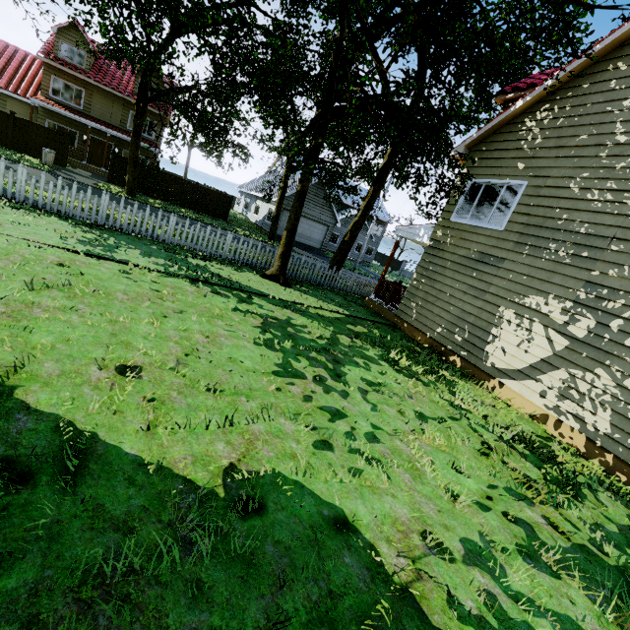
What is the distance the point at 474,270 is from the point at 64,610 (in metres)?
10.4

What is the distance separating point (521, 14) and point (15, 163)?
81.4 ft

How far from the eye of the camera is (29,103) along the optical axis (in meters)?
23.6

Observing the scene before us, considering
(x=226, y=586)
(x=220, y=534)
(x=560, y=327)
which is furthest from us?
(x=560, y=327)

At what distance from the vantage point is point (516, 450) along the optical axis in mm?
5582

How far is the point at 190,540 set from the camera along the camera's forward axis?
2.29 meters

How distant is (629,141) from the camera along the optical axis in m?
6.89

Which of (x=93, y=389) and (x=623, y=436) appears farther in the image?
(x=623, y=436)

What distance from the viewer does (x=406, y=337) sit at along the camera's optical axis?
35.6ft

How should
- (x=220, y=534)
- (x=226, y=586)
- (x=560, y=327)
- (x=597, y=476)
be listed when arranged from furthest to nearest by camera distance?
(x=560, y=327), (x=597, y=476), (x=220, y=534), (x=226, y=586)

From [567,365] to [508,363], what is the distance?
1283mm

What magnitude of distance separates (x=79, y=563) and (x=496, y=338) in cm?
925

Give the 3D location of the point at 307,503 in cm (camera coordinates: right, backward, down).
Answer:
(-7, -296, 177)

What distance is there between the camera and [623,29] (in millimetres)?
7145

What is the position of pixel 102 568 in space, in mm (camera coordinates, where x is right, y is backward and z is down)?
(-1318, -1957, 1575)

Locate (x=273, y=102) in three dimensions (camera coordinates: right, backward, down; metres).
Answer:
(-3.12, -23.48, -15.82)

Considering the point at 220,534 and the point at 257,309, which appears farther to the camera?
the point at 257,309

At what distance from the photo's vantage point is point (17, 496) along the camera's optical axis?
2.15m

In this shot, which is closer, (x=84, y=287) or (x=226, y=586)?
(x=226, y=586)

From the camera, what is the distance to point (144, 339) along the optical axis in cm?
462

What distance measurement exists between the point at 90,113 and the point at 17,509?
32.1 m

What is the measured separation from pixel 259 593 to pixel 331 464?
1.56 metres

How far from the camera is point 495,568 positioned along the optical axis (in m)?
3.05
